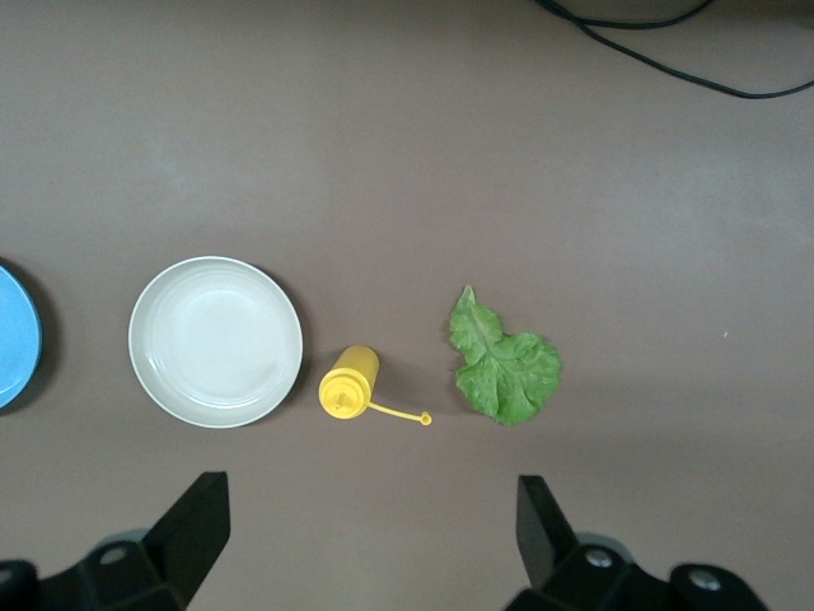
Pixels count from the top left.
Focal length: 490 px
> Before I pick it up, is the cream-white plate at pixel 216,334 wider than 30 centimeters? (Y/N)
N.
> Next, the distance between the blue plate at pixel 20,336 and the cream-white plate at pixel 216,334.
22.8 centimeters.
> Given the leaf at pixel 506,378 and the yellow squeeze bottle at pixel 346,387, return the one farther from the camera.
The leaf.
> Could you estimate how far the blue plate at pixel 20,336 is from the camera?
57.0 centimeters.
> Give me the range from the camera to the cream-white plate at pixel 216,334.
57.8 centimeters.
